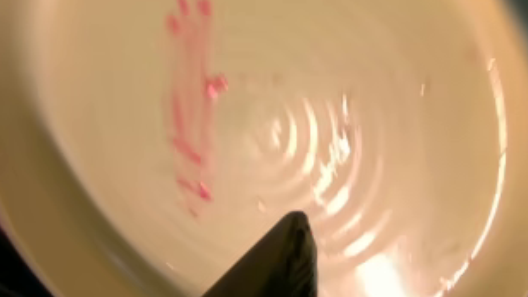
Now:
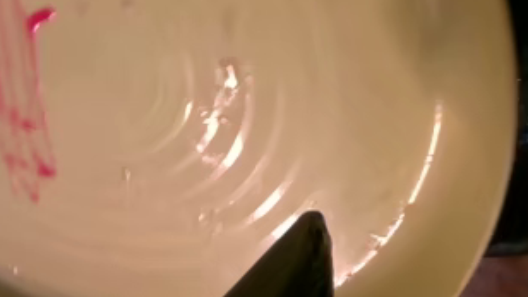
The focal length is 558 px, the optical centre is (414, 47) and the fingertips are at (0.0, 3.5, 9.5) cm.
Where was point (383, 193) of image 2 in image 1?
[453, 246]
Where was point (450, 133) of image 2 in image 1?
[505, 205]
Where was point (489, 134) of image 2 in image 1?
out of view
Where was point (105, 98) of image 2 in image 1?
[249, 149]
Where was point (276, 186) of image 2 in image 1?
[369, 229]
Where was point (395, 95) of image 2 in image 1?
[468, 170]
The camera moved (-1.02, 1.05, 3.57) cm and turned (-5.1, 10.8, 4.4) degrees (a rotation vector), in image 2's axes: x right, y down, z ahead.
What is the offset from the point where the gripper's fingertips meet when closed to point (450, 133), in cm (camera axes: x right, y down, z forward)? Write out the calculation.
In image 1: (505, 205)
Lens distortion: small
Corrected for the turn = (505, 205) rotated by (5.1, -10.8, -4.4) degrees = (408, 147)
Parallax in x = 408 - 450 = -42 px
Pixels from centre = 408 - 414 = -6 px
Depth = (focal length * move right - pixels from centre * move ahead) / parallax = (558 * (-1.02) - (-6) * 3.57) / (-42) = (-569.16 - (-21.42)) / (-42) = -547.74 / (-42) = 13.0 cm
Right of the camera = (x - centre x) * depth / focal length = (450 - 414) * 13.0 / 558 = 0.8 cm
Down from the camera = (y - centre y) * depth / focal length = (133 - 47) * 13.0 / 558 = 2.0 cm
Offset = (right, down, depth) - fingertips = (0.8, 2.0, 13.0) - (0.0, 3.5, 9.5) = (0.8, -1.5, 3.5) cm
Would closing now pinch that exact spot? no
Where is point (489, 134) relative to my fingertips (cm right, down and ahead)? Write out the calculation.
In image 1: out of view, so can't triangulate
Depth by eye ≈ 11.7 cm
Right of the camera = (x - centre x) * depth / focal length = (489 - 414) * 11.7 / 558 = 1.6 cm
Down from the camera = (y - centre y) * depth / focal length = (134 - 47) * 11.7 / 558 = 1.8 cm
Offset = (right, down, depth) - fingertips = (1.6, 1.8, 11.7) - (0.0, 3.5, 9.5) = (1.6, -1.7, 2.2) cm
Would closing now pinch that exact spot? no
